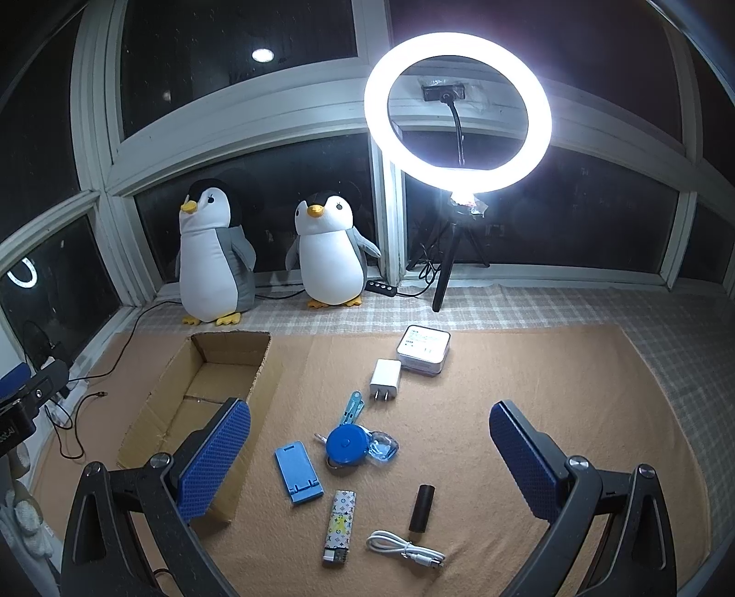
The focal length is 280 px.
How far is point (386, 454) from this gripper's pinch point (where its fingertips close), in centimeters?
19.9

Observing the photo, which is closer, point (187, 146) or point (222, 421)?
point (222, 421)

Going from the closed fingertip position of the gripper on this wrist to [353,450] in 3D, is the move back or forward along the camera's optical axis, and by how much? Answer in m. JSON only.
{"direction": "forward", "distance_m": 0.156}

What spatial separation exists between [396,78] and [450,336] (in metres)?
0.376

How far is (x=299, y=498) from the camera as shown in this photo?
0.840 ft

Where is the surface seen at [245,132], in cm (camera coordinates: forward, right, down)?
(39.7, -22.3, -33.7)

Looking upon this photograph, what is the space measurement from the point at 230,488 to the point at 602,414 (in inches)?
18.95

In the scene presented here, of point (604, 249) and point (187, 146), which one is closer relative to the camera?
point (187, 146)

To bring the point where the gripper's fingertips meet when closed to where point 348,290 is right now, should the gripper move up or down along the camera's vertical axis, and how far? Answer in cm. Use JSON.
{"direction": "up", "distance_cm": 9.0}

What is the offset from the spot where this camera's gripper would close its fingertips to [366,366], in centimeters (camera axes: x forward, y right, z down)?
(28.5, -0.4, 3.4)

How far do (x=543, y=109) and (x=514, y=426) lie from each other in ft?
1.270

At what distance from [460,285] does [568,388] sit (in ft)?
1.026

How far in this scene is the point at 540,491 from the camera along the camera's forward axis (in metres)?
0.061

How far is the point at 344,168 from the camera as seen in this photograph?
0.495m

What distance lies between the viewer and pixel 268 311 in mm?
557

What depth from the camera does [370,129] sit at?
0.345 meters

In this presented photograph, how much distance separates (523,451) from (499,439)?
0.064ft

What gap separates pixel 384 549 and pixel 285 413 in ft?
0.712

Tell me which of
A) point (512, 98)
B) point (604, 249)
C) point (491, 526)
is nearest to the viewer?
point (491, 526)

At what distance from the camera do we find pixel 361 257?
51.0 cm

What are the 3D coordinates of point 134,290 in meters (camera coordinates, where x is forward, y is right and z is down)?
(0.606, -0.673, -0.080)

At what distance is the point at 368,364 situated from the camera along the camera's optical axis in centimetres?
41.8

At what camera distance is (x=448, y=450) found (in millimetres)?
294

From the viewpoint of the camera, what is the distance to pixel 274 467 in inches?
11.40

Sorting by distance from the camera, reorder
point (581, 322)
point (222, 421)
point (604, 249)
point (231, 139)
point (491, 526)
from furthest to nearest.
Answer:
1. point (604, 249)
2. point (581, 322)
3. point (231, 139)
4. point (491, 526)
5. point (222, 421)

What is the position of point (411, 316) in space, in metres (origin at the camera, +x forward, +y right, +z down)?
(0.502, 0.075, -0.004)

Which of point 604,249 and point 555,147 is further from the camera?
point 604,249
